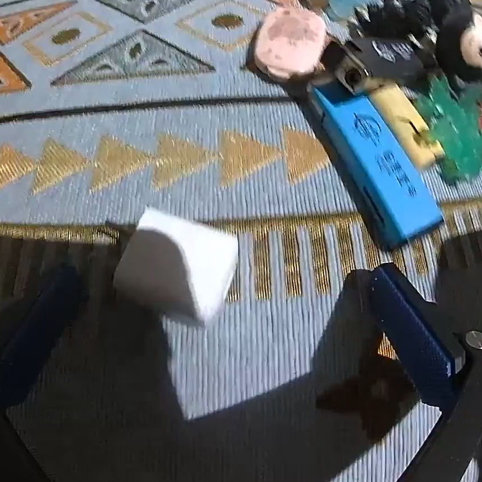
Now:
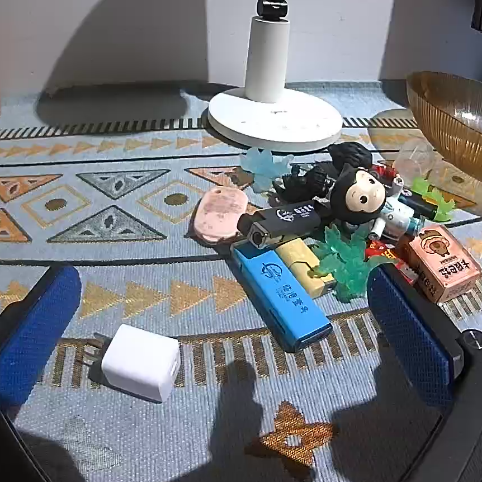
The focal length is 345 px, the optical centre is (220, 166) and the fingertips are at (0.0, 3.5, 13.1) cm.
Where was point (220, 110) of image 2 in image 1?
out of view
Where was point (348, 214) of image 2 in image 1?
[460, 67]
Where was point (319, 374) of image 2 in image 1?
[419, 288]
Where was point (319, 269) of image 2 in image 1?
[427, 134]
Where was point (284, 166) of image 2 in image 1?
out of view
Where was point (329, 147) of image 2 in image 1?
out of view
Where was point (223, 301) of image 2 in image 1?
[297, 165]
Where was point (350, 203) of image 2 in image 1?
[466, 53]
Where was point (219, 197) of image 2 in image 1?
[288, 19]
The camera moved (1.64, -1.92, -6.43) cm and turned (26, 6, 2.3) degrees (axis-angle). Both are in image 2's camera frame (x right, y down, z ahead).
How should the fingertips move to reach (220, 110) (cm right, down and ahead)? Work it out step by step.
Same point in image 1: out of view, so can't triangulate
Depth ≈ 37.9 cm
Right of the camera = (x - centre x) * depth / focal length = (220 - 220) * 37.9 / 345 = 0.0 cm
Down from the camera = (y - centre y) * depth / focal length = (110 - 166) * 37.9 / 345 = -6.2 cm
From the fingertips = (right, down, depth) - fingertips = (0.0, -6.2, 37.9) - (0.0, 3.5, 13.1) = (0.0, -9.7, 24.8) cm
If I closed now, would that point be between the fingertips? no
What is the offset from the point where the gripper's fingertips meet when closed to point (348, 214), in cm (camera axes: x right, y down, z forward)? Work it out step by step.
Same point in image 1: (460, 67)
Lens distortion: too large to triangulate
Depth ≈ 21.6 cm
Right of the camera ≈ 8.5 cm
Down from the camera ≈ 3.2 cm
From the fingertips = (right, down, depth) - fingertips = (8.5, 3.2, 21.6) - (0.0, 3.5, 13.1) = (8.5, -0.3, 8.5) cm
If I closed now, would that point be between the fingertips? no
